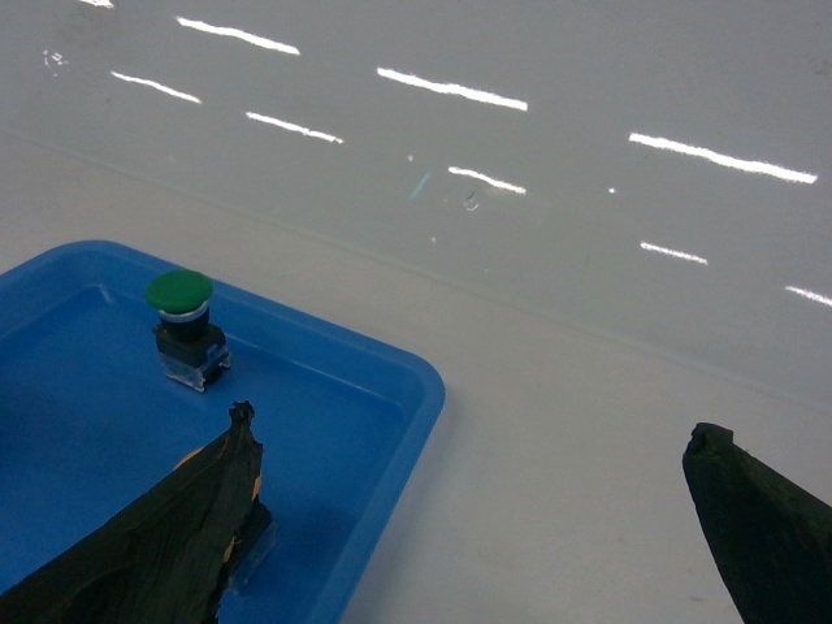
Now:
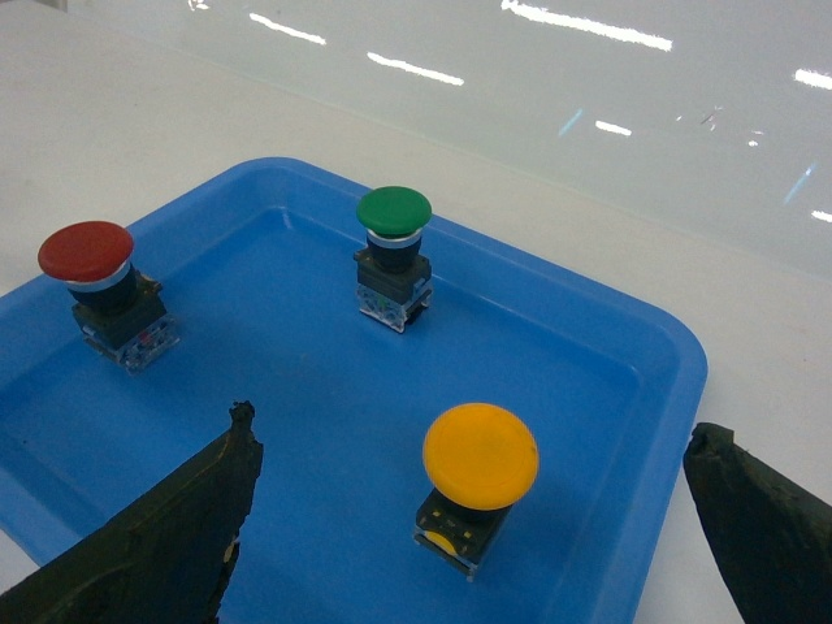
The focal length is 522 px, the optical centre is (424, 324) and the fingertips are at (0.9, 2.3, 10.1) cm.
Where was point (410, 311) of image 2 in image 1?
[208, 372]
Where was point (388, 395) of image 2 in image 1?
[185, 448]
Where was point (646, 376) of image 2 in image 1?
[406, 409]
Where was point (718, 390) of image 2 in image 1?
[469, 417]
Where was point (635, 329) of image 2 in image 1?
[396, 372]
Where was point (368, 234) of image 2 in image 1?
[159, 312]
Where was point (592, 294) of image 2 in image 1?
[361, 346]
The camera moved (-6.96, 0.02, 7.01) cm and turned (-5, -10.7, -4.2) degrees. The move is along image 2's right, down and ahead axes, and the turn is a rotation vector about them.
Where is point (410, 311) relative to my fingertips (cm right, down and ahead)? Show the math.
Match in image 1: (208, 372)
Lens distortion: small
Without the rotation = (208, 372) rotated by (5, 10.7, 4.2) degrees = (314, 313)
Parallax in x = 314 - 410 = -96 px
Pixels from centre = 314 - 424 = -110 px
Depth = (focal length · move right - pixels from centre · move ahead) / parallax = (522 · (-6.96) - (-110) · 7.01) / (-96) = (-3633.12 - (-771.1)) / (-96) = -2862.02 / (-96) = 29.8 cm
Right of the camera = (x - centre x) · depth / focal length = (410 - 424) · 29.8 / 522 = -0.8 cm
Down from the camera = (y - centre y) · depth / focal length = (311 - 324) · 29.8 / 522 = -0.7 cm
From the fingertips = (right, down, depth) - fingertips = (-0.8, -0.7, 29.8) - (0.9, 2.3, 10.1) = (-1.7, -3.0, 19.7) cm
Between the fingers? no
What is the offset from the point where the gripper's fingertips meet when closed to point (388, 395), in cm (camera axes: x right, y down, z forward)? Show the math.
Match in image 1: (185, 448)
Lens distortion: small
Without the rotation = (185, 448) rotated by (5, 10.7, 4.2) degrees = (291, 381)
Parallax in x = 291 - 388 = -97 px
Pixels from centre = 291 - 424 = -133 px
Depth = (focal length · move right - pixels from centre · move ahead) / parallax = (522 · (-6.96) - (-133) · 7.01) / (-97) = (-3633.12 - (-932.33)) / (-97) = -2700.79 / (-97) = 27.8 cm
Right of the camera = (x - centre x) · depth / focal length = (388 - 424) · 27.8 / 522 = -1.9 cm
Down from the camera = (y - centre y) · depth / focal length = (395 - 324) · 27.8 / 522 = 3.8 cm
From the fingertips = (right, down, depth) - fingertips = (-1.9, 3.8, 27.8) - (0.9, 2.3, 10.1) = (-2.8, 1.5, 17.7) cm
Between the fingers? no
